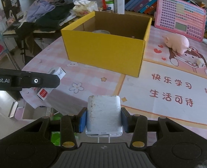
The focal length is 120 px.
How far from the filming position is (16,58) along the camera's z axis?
1709 mm

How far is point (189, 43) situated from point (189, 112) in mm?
420

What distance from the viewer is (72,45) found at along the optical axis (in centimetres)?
33.5

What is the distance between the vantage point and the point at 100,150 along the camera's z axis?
52mm

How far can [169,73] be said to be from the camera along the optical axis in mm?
332

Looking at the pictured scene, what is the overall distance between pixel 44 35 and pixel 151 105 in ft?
2.186

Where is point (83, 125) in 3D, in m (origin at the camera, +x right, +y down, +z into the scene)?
(-0.019, 0.039, 0.106)

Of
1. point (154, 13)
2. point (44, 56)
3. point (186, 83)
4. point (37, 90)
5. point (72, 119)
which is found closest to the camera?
point (72, 119)

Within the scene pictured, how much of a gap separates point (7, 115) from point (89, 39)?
1.427 meters

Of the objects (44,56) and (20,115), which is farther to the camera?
(20,115)

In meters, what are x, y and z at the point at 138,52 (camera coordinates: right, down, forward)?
(0.082, -0.074, 0.265)

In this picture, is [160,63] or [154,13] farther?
[154,13]

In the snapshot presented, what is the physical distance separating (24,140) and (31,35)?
2.618ft

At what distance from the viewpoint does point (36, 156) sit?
0.042 m

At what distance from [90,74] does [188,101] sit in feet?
0.956

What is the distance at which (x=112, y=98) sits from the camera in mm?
140

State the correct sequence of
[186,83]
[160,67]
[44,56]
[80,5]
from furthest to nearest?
1. [80,5]
2. [44,56]
3. [160,67]
4. [186,83]

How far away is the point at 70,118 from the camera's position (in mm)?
92

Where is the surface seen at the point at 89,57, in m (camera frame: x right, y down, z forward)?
(-0.042, -0.078, 0.345)

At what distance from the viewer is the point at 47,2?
0.591 metres

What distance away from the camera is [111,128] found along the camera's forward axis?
11.8 centimetres

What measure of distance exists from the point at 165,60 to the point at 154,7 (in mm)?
449

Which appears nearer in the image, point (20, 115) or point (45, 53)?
point (45, 53)
